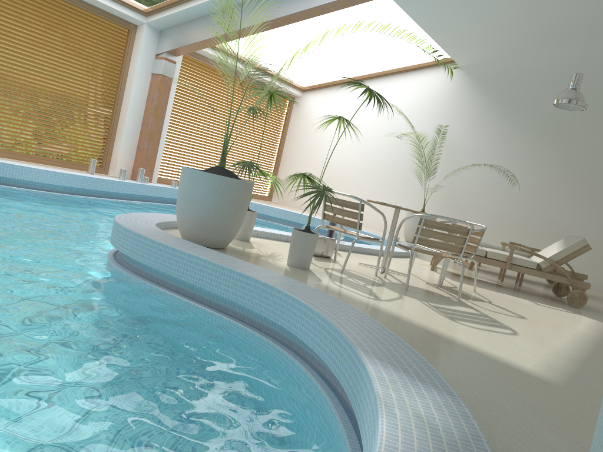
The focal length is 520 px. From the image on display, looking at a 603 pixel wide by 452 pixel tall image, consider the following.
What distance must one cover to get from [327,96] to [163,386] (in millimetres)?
12543

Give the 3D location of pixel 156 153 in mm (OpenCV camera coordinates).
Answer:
(-2968, -1487, 10676)

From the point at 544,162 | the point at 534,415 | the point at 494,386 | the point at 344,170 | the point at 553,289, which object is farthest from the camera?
the point at 344,170

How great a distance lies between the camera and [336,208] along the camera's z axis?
17.0 ft

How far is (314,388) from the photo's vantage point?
2.64 m

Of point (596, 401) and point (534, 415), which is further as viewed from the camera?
point (596, 401)

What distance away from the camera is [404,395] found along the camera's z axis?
6.19ft

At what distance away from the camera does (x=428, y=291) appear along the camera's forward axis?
5.00m

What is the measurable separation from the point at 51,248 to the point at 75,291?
1.19 metres

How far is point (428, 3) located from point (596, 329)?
6.33m

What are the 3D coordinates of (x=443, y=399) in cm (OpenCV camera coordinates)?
(52, 64, 193)

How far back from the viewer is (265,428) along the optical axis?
211 centimetres

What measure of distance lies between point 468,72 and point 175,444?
461 inches

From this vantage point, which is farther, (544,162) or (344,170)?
(344,170)

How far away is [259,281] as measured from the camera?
3.33 metres

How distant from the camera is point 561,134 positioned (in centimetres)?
1070

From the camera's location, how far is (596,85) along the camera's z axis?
10.4 m

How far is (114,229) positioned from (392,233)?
9.47 feet

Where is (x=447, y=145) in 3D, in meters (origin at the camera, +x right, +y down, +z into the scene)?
(3.38, -1.87, 12.05)

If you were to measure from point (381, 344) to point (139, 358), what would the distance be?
1.17m

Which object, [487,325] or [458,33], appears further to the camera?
[458,33]

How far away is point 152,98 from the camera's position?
34.3 ft

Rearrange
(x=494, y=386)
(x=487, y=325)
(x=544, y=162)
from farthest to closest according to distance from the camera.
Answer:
(x=544, y=162) → (x=487, y=325) → (x=494, y=386)
